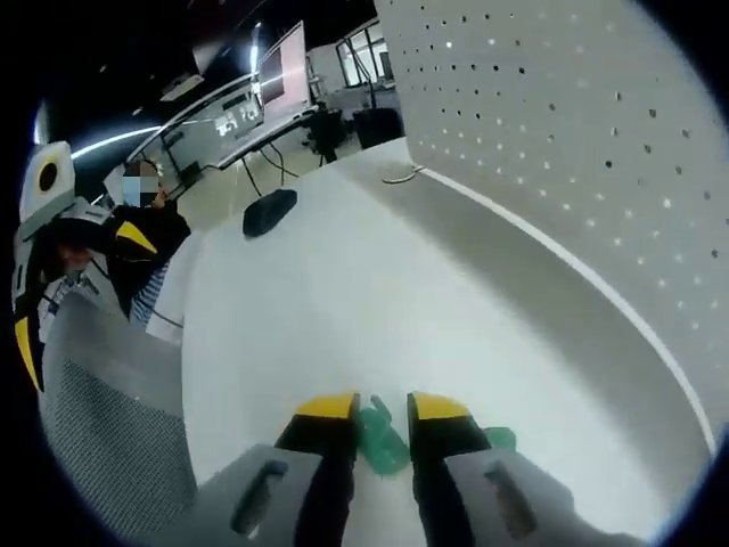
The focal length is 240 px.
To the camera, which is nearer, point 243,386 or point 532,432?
point 532,432

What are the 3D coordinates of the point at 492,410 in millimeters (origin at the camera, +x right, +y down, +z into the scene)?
(67, 78, 116)

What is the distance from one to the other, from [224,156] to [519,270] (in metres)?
0.572

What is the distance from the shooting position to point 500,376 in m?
0.128

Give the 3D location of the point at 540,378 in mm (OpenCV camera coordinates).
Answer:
(102, 63, 119)

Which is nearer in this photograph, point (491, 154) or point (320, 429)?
point (320, 429)

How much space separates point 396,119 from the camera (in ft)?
6.596

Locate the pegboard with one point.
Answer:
[568,137]

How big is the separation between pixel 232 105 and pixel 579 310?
6.788 m

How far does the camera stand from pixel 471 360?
0.141m

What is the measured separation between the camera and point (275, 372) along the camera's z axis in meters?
0.163

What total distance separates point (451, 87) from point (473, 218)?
0.142 m

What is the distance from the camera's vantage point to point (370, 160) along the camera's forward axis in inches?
15.66

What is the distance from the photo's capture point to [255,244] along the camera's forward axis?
29.1 centimetres

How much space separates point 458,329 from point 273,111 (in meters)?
0.751

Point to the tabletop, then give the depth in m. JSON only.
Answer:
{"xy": [342, 308], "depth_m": 0.191}

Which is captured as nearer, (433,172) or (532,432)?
(532,432)

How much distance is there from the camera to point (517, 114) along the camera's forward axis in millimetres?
137

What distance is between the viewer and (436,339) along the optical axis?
0.157 meters
